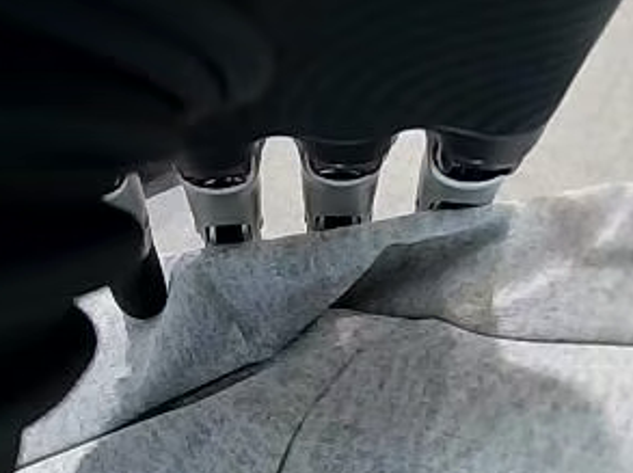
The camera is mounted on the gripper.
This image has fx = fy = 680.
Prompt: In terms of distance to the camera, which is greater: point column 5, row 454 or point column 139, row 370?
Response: Point column 139, row 370.

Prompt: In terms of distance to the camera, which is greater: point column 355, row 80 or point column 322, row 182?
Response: Point column 322, row 182.

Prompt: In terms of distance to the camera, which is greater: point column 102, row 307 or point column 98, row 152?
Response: Point column 102, row 307.

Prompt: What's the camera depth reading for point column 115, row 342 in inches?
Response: 5.4 inches.

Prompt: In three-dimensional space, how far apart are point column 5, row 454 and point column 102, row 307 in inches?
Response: 3.1 inches.

